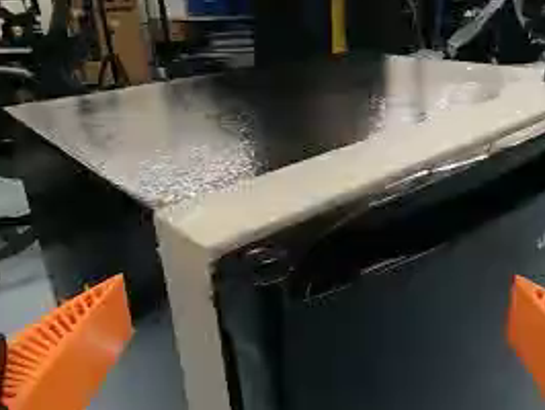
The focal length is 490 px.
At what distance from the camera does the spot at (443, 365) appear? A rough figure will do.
25 cm.
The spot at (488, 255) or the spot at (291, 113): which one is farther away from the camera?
The spot at (291, 113).
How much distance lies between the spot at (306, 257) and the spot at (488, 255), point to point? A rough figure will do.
12 cm.
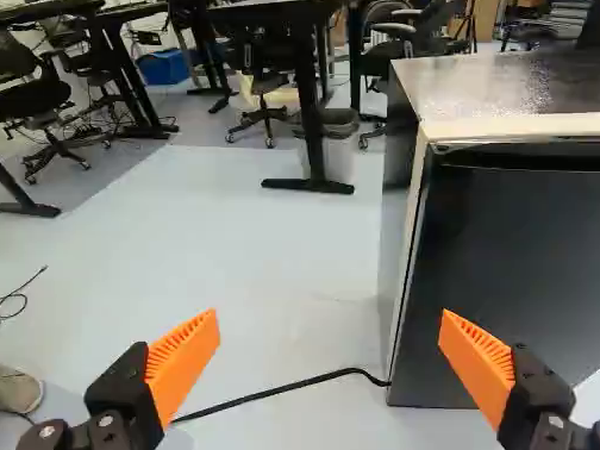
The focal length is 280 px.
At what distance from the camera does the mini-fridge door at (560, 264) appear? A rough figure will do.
35 cm.
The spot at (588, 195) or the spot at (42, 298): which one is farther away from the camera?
The spot at (42, 298).
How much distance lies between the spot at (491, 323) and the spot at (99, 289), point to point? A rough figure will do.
143 cm.
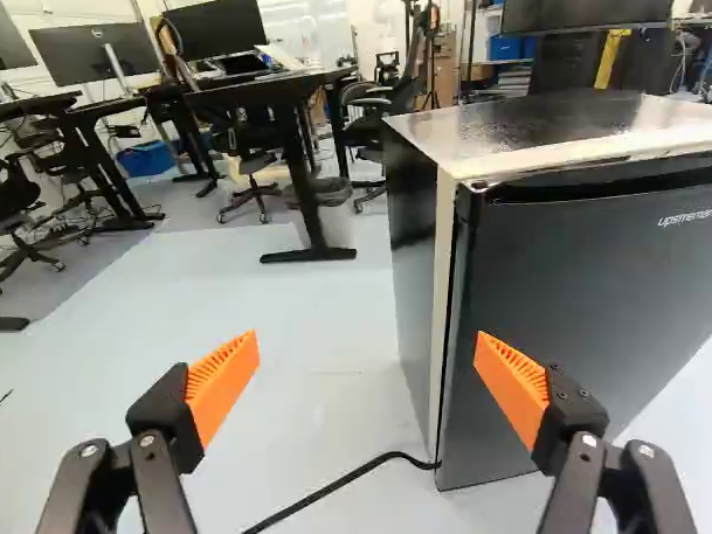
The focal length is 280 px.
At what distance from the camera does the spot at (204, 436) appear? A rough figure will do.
12 cm.
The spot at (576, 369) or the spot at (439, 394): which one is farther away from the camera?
The spot at (439, 394).
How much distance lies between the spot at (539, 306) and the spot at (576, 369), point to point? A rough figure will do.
19 cm.
